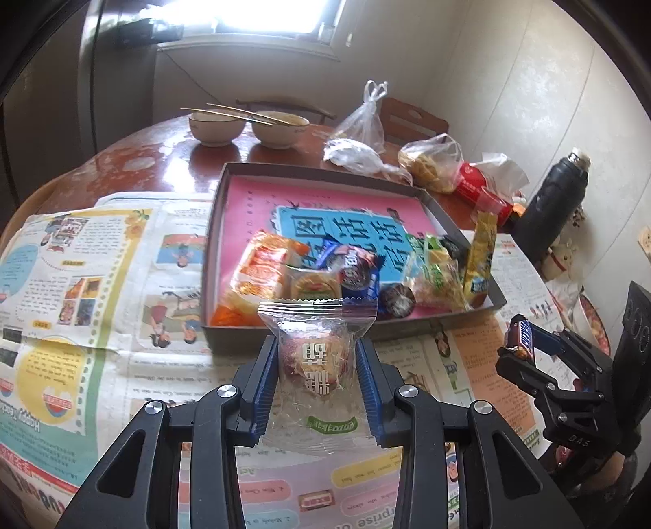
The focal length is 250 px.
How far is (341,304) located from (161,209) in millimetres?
245

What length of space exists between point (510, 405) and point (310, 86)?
1400mm

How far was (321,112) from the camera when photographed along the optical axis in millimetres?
1043

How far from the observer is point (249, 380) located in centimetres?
8.4

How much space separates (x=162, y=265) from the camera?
197 millimetres

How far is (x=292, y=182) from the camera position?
311 millimetres

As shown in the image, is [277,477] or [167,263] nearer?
[277,477]

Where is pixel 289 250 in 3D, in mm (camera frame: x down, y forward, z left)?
(-23, 202, 26)

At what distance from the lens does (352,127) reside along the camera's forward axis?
0.474 meters

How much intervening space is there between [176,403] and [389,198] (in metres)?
0.364

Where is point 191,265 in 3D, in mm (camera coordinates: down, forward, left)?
(-12, 206, 117)

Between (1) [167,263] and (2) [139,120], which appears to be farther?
(2) [139,120]

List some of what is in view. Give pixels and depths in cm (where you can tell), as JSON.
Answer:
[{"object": "black flask", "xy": [558, 203]}, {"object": "round pastry", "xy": [315, 366], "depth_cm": 9.3}, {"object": "grey box", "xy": [214, 227], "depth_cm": 20.7}, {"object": "red pack", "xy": [476, 191]}]

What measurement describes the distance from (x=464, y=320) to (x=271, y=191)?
263 mm

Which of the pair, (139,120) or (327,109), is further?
(327,109)

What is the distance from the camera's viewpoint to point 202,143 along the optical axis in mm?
386

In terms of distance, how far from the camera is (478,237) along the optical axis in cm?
21.7

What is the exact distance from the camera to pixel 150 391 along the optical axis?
12.8cm
